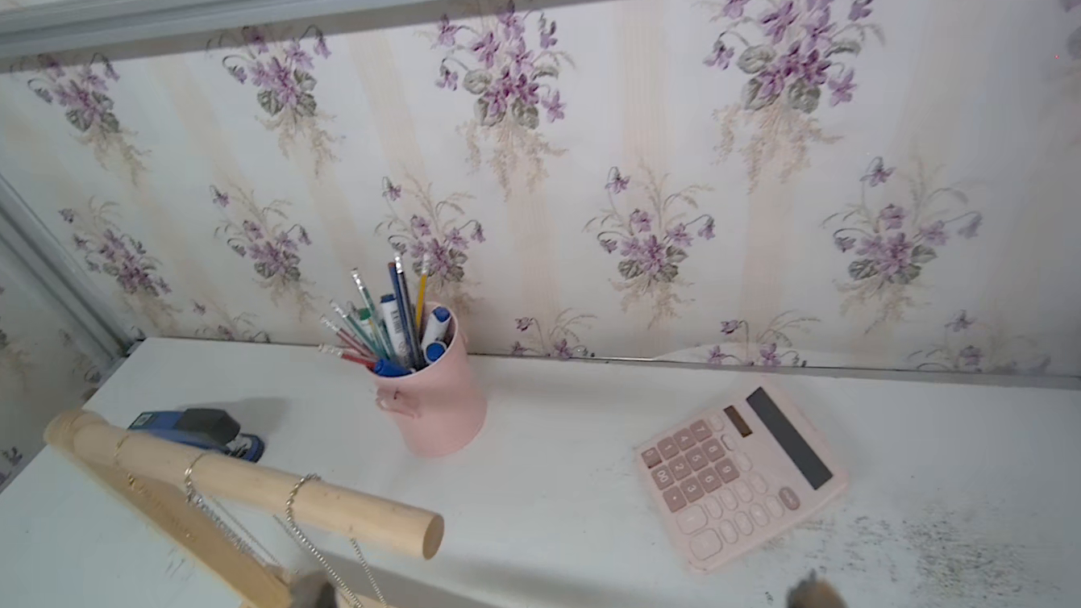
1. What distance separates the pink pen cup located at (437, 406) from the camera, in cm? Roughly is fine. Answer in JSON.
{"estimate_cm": 51}
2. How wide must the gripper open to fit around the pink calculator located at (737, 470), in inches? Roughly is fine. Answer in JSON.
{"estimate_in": 6}
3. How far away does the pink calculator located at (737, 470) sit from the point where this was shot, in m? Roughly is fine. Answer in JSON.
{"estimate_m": 0.47}
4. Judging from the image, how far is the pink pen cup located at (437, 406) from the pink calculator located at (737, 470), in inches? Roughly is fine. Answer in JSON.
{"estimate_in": 11}
